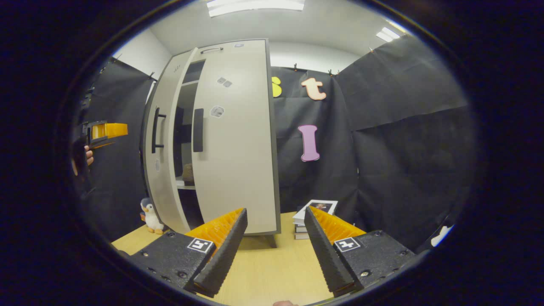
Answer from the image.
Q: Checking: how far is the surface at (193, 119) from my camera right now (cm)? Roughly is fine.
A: 36 centimetres
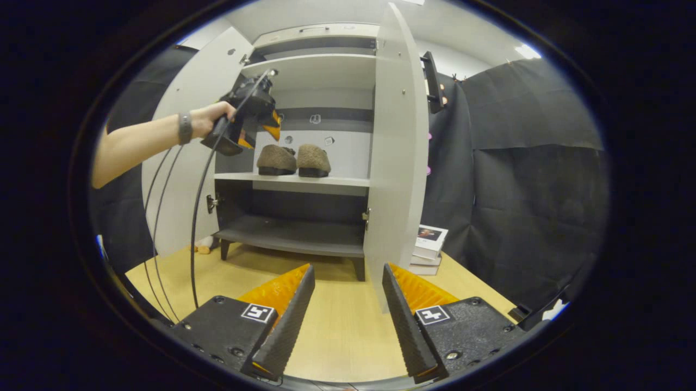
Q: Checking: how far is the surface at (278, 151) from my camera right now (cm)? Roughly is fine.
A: 39 centimetres
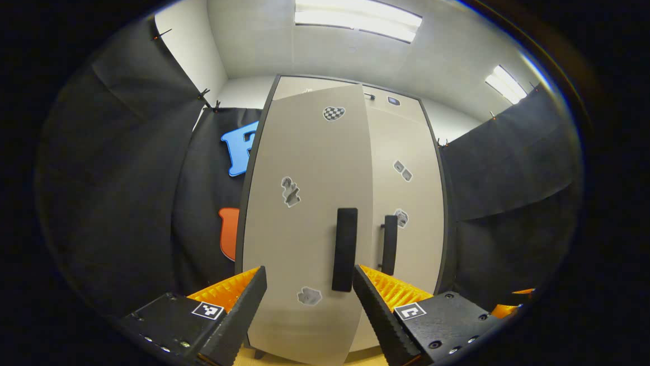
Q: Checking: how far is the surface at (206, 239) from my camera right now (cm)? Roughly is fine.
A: 74 centimetres
